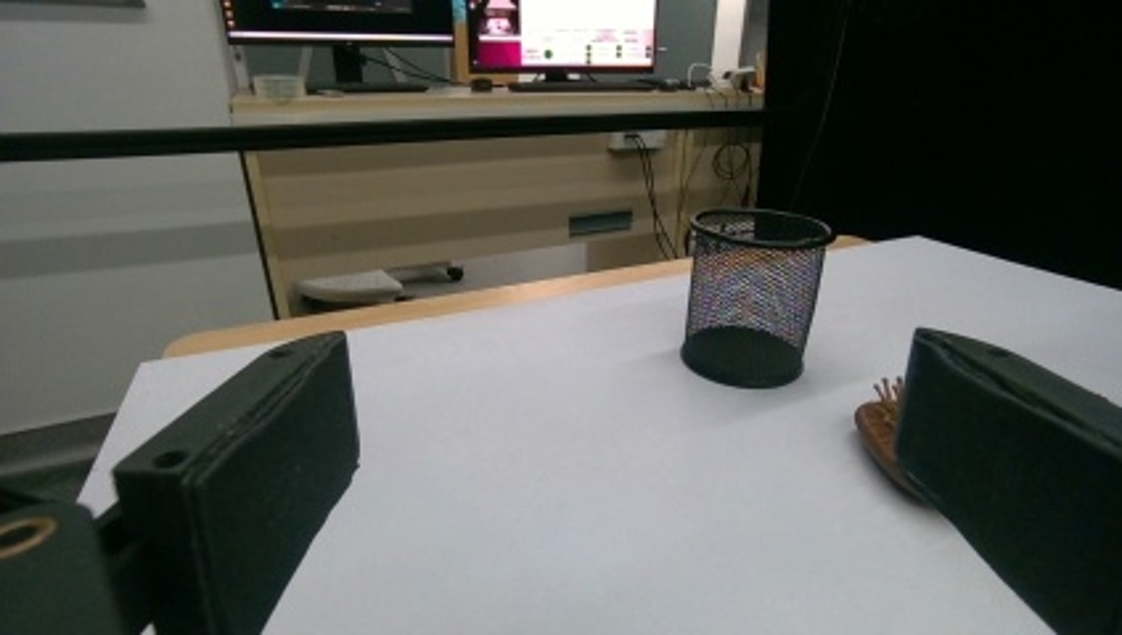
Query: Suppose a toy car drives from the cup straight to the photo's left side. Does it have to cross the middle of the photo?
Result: yes
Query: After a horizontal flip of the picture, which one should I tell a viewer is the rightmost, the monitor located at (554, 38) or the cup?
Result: the monitor
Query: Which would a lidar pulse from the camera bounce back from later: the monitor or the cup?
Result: the monitor
